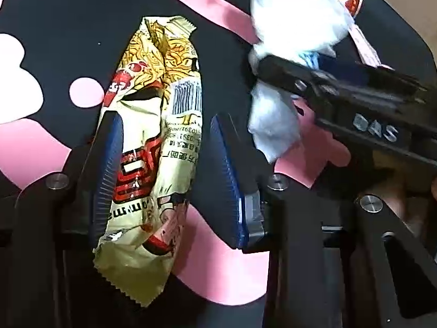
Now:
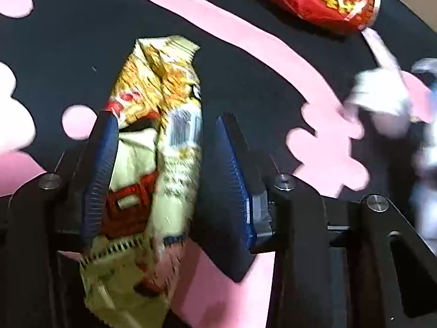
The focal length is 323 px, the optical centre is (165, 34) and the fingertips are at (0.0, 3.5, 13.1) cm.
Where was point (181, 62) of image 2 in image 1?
[183, 38]
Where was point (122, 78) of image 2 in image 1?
[129, 51]
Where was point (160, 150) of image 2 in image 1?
[164, 118]
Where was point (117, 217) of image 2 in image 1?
[124, 181]
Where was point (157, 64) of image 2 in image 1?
[160, 39]
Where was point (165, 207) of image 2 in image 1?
[171, 168]
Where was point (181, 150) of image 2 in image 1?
[183, 117]
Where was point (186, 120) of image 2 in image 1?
[188, 89]
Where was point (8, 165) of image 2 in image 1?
[16, 132]
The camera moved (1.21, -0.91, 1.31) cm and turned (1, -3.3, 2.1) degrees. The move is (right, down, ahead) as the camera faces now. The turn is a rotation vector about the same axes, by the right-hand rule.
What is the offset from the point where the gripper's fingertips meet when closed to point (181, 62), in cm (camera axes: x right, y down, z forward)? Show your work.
Same point in image 1: (183, 38)
Lens distortion: small
Corrected for the turn = (183, 38) rotated by (-1, 3.3, -2.1) degrees = (202, 43)
Parallax in x = 202 - 181 = 21 px
Pixels from centre = 202 - 165 = 37 px
Depth = (focal length × move right - pixels from centre × move ahead) / parallax = (323 × 1.21 - 37 × 1.31) / 21 = (390.83 - 48.47) / 21 = 342.36 / 21 = 16.3 cm
Right of the camera = (x - centre x) × depth / focal length = (181 - 165) × 16.3 / 323 = 0.8 cm
Down from the camera = (y - centre y) × depth / focal length = (62 - 34) × 16.3 / 323 = 1.4 cm
Offset = (right, down, depth) - fingertips = (0.8, 1.4, 16.3) - (0.0, 3.5, 13.1) = (0.8, -2.1, 3.2) cm
Would closing now pinch that exact spot? no
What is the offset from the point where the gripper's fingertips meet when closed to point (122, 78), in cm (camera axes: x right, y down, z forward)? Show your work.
Same point in image 1: (129, 51)
Lens distortion: small
Corrected for the turn = (129, 51) rotated by (-1, 3.3, -2.1) degrees = (148, 58)
Parallax in x = 148 - 122 = 26 px
Pixels from centre = 148 - 165 = -17 px
Depth = (focal length × move right - pixels from centre × move ahead) / parallax = (323 × 1.21 - (-17) × 1.31) / 26 = (390.83 - (-22.27)) / 26 = 413.1 / 26 = 15.9 cm
Right of the camera = (x - centre x) × depth / focal length = (122 - 165) × 15.9 / 323 = -2.1 cm
Down from the camera = (y - centre y) × depth / focal length = (78 - 34) × 15.9 / 323 = 2.2 cm
Offset = (right, down, depth) - fingertips = (-2.1, 2.2, 15.9) - (0.0, 3.5, 13.1) = (-2.1, -1.3, 2.8) cm
Would closing now pinch that exact spot? no
